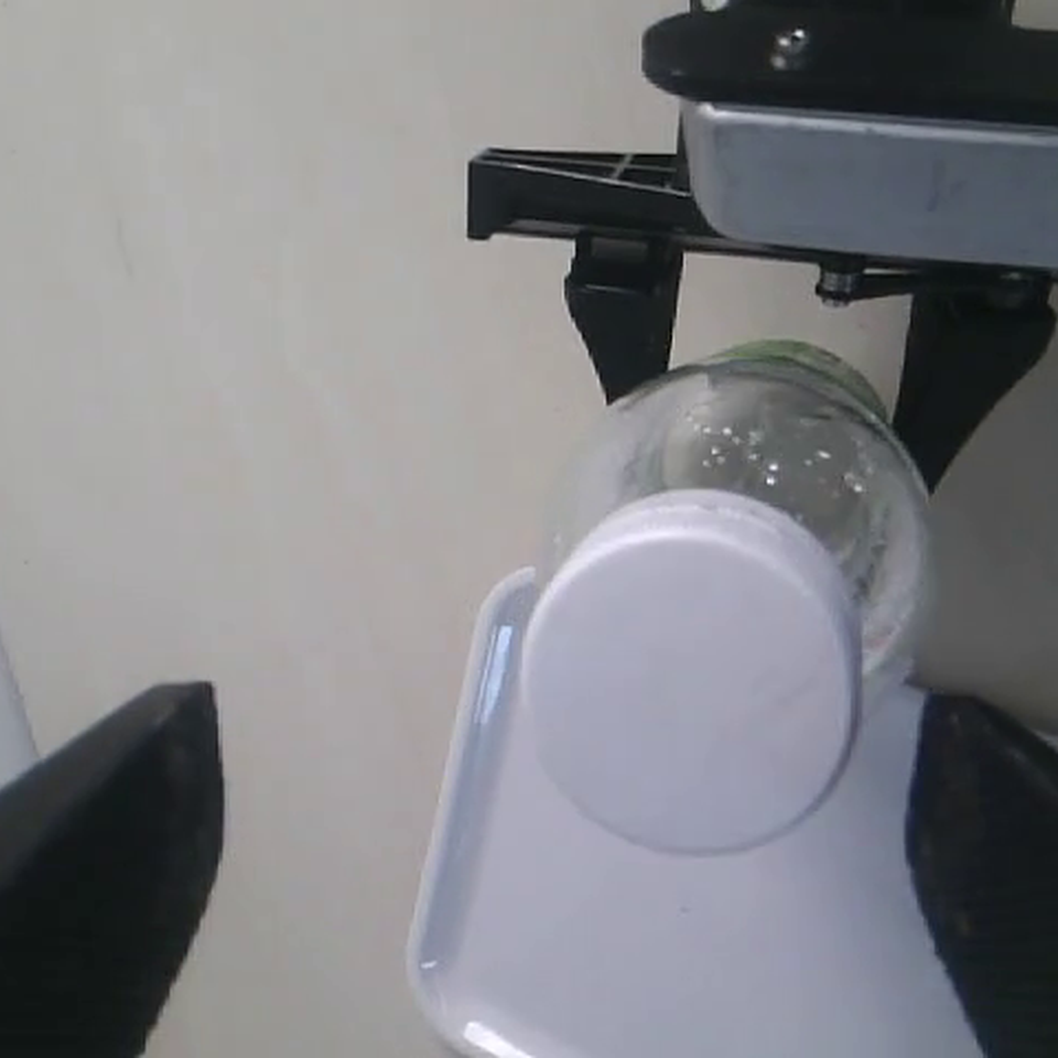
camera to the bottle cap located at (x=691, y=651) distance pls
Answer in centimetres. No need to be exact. It's 12 cm away.
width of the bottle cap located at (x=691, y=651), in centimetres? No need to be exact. Around 4 cm, I'd say.
